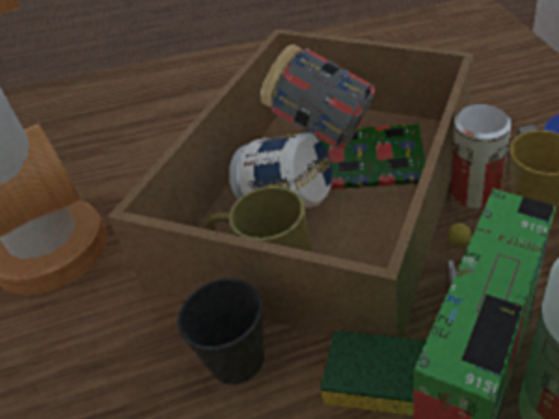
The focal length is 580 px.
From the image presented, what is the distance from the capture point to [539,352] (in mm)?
440

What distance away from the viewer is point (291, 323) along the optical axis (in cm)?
62.9

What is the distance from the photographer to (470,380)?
39.5cm

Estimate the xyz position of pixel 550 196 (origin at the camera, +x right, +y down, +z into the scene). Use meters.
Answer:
(0.317, -0.013, 0.637)

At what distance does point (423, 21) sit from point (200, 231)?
70.6 centimetres

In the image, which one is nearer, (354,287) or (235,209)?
(354,287)

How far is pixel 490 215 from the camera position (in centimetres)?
49.6

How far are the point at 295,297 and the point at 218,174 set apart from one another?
9.90 inches

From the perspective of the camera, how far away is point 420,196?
0.57m

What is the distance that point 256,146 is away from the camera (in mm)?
706

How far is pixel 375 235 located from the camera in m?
0.70

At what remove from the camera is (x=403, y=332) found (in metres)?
0.60

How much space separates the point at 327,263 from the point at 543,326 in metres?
0.20

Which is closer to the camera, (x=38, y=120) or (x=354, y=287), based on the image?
(x=354, y=287)

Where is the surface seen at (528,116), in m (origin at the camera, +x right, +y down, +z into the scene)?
(0.375, -0.140, 0.817)

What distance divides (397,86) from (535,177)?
280 mm
